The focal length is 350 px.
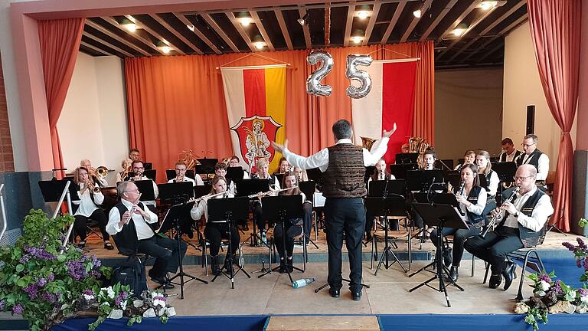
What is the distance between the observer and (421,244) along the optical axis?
4887mm

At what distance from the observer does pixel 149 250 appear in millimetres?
3824

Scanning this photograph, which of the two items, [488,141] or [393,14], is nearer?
[393,14]

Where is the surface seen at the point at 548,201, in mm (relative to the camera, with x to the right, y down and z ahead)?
(2518, 360, 3467)

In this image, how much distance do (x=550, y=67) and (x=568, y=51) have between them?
1.03ft

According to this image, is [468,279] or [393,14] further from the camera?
[393,14]

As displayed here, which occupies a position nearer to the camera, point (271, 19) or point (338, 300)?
point (338, 300)

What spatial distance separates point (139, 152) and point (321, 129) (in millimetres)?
4704

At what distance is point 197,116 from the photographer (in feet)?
29.3

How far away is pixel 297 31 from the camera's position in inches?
310

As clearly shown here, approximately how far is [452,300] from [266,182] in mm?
2633

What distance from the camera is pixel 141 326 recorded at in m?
3.27

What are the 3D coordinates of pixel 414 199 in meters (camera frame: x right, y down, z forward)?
(1.63, 0.46, 4.72)

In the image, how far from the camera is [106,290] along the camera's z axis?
333cm

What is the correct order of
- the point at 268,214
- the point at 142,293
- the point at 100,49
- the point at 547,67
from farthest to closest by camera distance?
the point at 100,49
the point at 547,67
the point at 268,214
the point at 142,293

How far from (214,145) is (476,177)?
21.1 ft

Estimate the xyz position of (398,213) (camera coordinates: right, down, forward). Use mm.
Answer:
(1228, 562, 4117)

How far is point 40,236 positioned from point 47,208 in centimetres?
291

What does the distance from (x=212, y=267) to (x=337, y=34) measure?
5.89 meters

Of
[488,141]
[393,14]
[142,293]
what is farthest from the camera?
[488,141]

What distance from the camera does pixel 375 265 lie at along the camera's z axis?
14.9 ft

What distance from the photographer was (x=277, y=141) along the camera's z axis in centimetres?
863

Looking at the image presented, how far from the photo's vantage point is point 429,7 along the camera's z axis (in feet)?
20.8
